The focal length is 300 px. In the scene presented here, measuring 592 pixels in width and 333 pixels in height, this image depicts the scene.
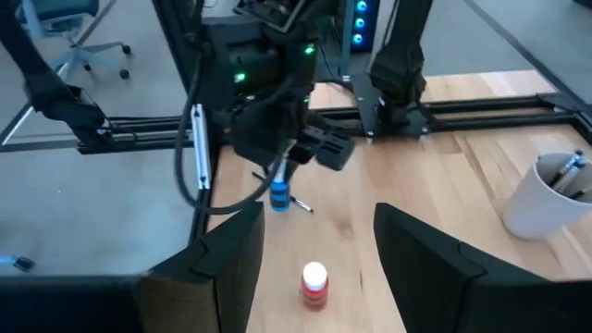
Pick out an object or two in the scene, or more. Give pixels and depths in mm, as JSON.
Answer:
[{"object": "white cap", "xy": [314, 275], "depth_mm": 336}]

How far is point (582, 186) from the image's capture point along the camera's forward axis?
0.394m

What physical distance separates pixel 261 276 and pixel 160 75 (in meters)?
2.269

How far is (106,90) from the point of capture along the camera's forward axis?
2205 millimetres

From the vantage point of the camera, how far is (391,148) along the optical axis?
58.7 centimetres

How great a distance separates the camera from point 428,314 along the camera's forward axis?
7.2 centimetres

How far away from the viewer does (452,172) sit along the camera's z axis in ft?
1.781

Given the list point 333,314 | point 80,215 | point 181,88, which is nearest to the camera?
point 333,314

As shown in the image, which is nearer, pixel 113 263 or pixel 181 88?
pixel 113 263

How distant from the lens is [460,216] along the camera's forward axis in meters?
0.484

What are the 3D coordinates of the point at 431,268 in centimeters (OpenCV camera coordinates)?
(3.2, 2.4, 7.0)

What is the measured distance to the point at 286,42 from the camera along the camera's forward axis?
0.271 m

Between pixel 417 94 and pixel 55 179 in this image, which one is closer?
pixel 417 94

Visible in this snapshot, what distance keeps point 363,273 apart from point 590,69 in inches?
106.40

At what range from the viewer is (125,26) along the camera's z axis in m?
2.880

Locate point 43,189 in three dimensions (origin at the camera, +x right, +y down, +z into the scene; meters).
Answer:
(-1.374, 0.139, 1.631)

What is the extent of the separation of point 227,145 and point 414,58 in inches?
15.06

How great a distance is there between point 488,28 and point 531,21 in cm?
40.2
